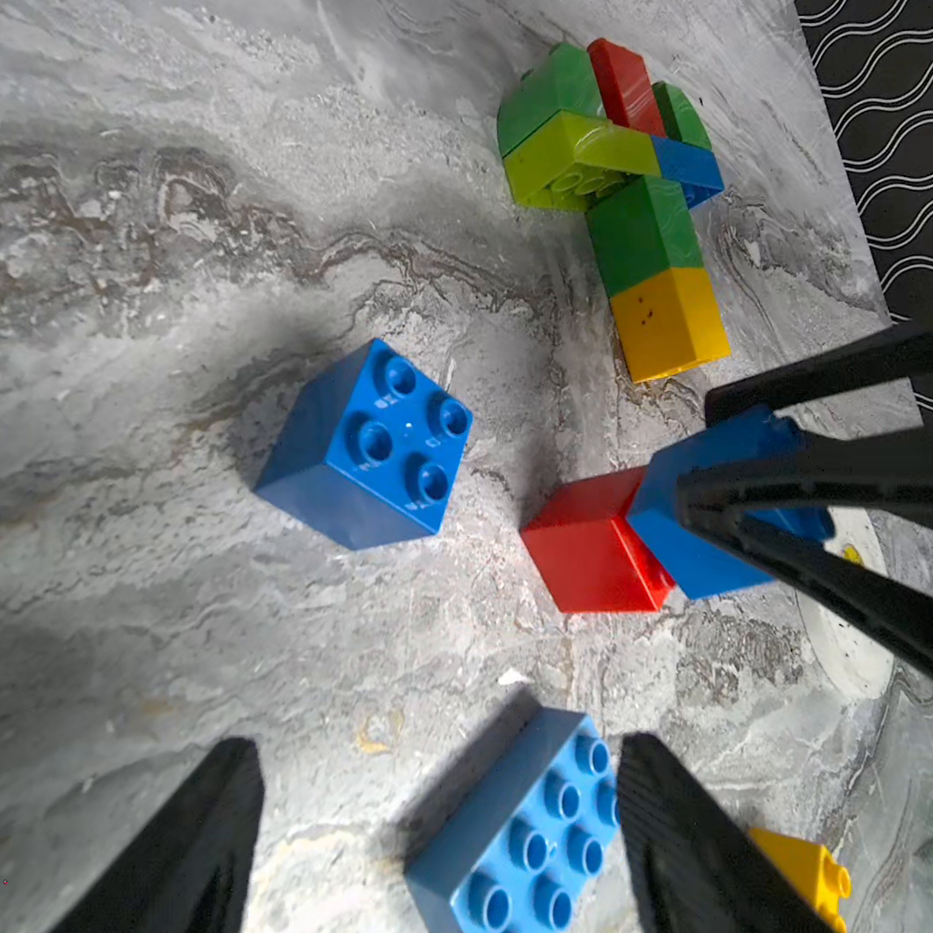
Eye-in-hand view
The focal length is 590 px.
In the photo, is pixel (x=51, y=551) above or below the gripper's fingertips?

Above

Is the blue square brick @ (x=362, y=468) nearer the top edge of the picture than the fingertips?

Yes

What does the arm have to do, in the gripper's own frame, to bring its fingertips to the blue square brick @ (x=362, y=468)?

Left by 1.7cm, then up by 2.8cm, then forward by 4.4cm

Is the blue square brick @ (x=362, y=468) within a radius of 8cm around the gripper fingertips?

Yes

